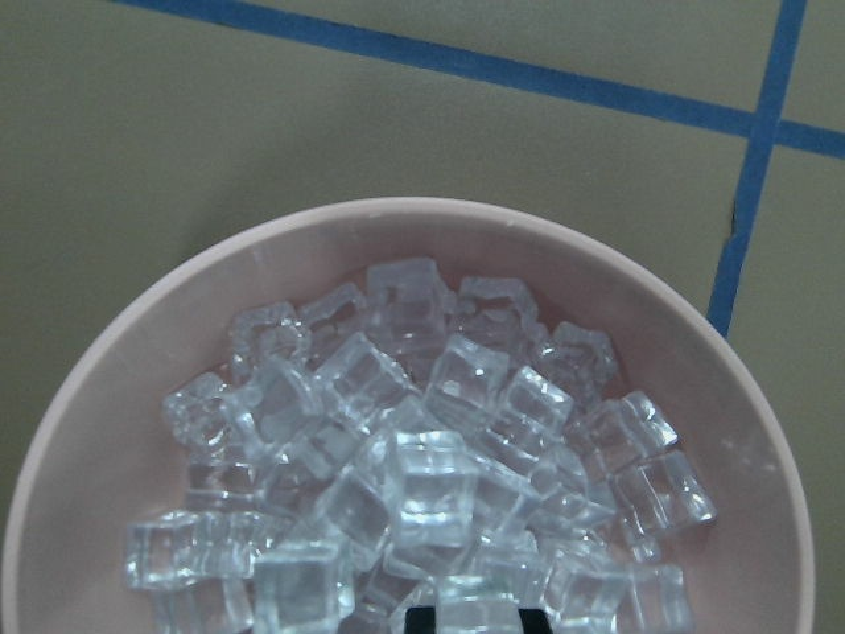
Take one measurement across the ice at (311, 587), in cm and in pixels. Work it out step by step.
Physical size ≈ 2.5 cm
Endpoints: (255, 587), (350, 587)
Size in the image = 350 - 255 = 95 px
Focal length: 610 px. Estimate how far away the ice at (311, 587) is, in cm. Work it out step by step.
Distance from the camera = focal length · physical size / size in the image = 610 · 2.5 / 95 = 16.1 cm
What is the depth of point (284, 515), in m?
0.20
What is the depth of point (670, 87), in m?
0.24
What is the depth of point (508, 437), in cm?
19.2
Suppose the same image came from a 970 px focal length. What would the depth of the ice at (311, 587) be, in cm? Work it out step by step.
Distance from the camera = focal length · physical size / size in the image = 970 · 2.5 / 95 = 25.5 cm
